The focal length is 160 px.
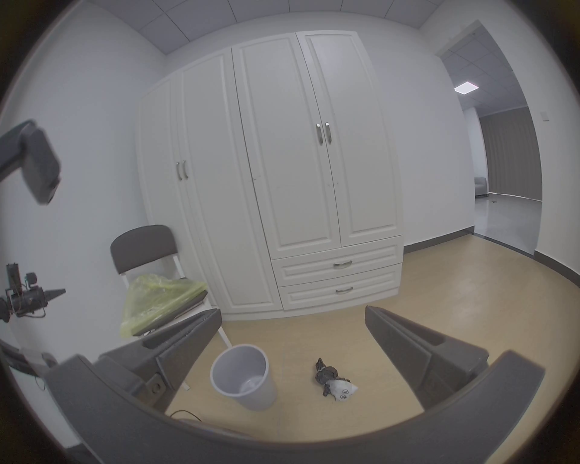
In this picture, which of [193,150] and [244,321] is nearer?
[193,150]

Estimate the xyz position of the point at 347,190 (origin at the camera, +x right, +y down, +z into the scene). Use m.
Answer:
(0.293, -0.216, 0.760)

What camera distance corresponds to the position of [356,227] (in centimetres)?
80.7

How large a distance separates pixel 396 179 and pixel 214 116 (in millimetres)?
1045

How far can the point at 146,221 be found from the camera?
858mm

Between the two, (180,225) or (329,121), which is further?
(180,225)

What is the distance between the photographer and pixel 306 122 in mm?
679

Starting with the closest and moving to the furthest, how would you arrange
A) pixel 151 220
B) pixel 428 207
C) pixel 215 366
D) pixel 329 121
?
pixel 215 366
pixel 329 121
pixel 151 220
pixel 428 207

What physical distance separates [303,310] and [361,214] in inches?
27.39

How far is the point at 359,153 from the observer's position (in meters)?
0.71

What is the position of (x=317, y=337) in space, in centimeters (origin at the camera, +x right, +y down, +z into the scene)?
(15.3, 59.5, 77.8)

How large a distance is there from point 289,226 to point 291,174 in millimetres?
263

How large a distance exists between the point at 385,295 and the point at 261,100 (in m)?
1.39

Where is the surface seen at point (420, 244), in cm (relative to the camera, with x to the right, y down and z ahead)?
(139.5, 12.8, 138.2)

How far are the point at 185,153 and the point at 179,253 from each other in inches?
24.13

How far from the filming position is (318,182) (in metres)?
0.76

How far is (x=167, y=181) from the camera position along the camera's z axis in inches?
30.14

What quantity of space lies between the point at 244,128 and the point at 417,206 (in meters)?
1.64

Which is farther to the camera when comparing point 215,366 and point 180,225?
point 180,225

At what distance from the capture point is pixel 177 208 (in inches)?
31.74

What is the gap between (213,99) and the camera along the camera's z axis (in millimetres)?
645

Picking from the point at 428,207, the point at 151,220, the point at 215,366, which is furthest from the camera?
the point at 428,207

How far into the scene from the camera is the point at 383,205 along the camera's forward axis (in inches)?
30.37
